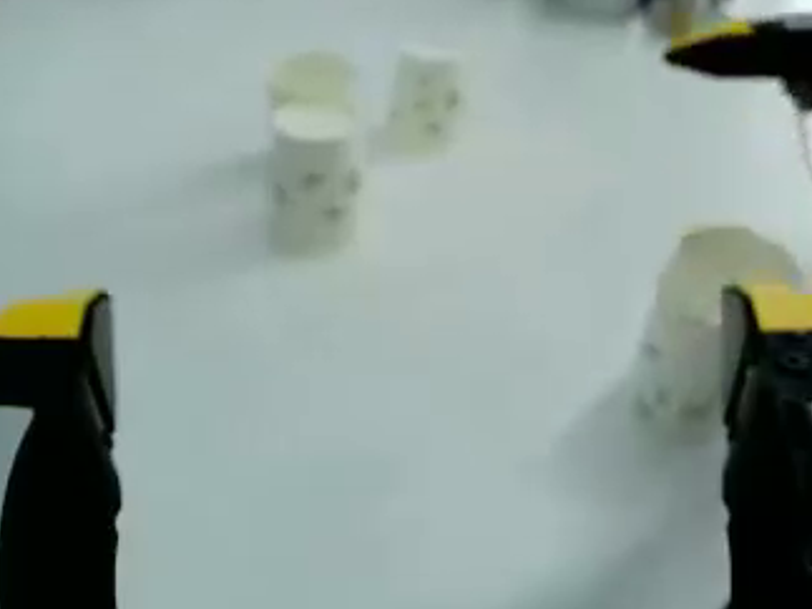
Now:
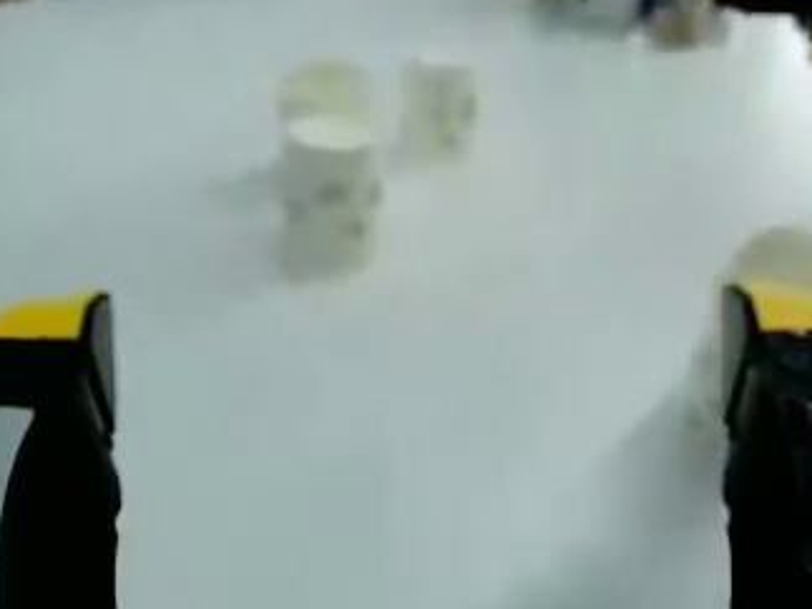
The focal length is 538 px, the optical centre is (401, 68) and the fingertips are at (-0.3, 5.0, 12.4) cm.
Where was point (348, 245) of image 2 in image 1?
[327, 229]
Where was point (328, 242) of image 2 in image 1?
[310, 227]
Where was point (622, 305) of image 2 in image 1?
[581, 291]
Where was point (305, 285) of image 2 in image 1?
[292, 271]
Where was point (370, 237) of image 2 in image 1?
[348, 222]
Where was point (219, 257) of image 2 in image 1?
[213, 245]
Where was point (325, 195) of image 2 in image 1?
[307, 182]
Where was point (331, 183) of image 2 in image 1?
[312, 171]
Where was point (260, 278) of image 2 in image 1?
[249, 264]
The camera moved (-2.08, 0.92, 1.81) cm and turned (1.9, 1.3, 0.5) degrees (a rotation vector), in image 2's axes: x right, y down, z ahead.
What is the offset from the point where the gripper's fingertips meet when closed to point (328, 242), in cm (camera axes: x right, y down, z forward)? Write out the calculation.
Match in image 1: (310, 227)
Lens distortion: small
Without the rotation = (310, 227) rotated by (-1.9, -1.3, -0.5) degrees = (298, 248)
Parallax in x = 298 − 328 = -30 px
Pixels from centre = 298 − 401 = -103 px
Depth = (focal length × move right − pixels from centre × move ahead) ÷ parallax = (538 × (-2.08) − (-103) × 1.81) ÷ (-30) = (-1119.04 − (-186.43)) ÷ (-30) = -932.61 ÷ (-30) = 31.1 cm
Right of the camera ≈ -4.4 cm
Down from the camera ≈ 10.6 cm
From the fingertips = (right, down, depth) − fingertips = (-4.4, 10.6, 31.1) − (-0.3, 5.0, 12.4) = (-4.1, 5.6, 18.7) cm
Is that point where the fingertips would close? no
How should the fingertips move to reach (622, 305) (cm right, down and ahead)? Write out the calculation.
Match in image 1: (581, 291)
Lens distortion: too large to triangulate
Depth ≈ 28.2 cm
Right of the camera ≈ 13.3 cm
Down from the camera ≈ 14.3 cm
From the fingertips = (right, down, depth) − fingertips = (13.3, 14.3, 28.2) − (-0.3, 5.0, 12.4) = (13.6, 9.3, 15.8) cm
Is that point where the fingertips would close? no
